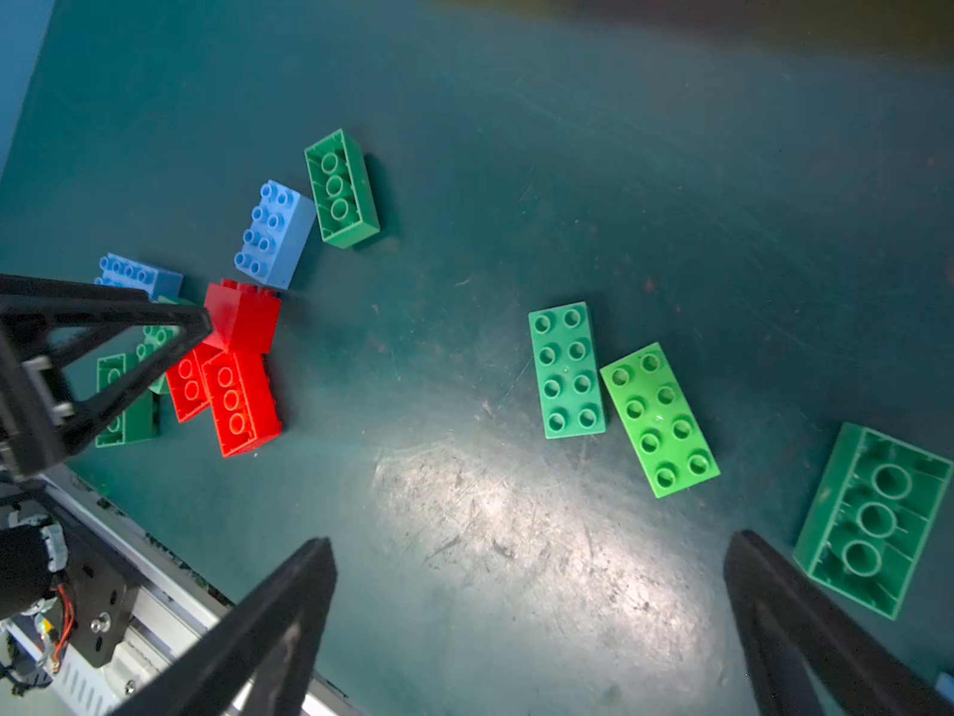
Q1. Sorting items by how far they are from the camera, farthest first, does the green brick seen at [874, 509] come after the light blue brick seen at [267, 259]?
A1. yes

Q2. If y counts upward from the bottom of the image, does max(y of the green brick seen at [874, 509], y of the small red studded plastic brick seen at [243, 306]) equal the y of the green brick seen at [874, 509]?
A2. no

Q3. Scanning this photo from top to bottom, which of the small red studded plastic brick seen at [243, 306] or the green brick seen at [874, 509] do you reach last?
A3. the green brick

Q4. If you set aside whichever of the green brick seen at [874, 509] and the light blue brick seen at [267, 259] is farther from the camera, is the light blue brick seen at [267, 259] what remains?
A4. no

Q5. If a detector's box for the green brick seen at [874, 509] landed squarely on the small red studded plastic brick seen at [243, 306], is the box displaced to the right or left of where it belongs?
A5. left

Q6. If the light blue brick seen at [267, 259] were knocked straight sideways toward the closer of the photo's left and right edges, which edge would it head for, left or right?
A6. left

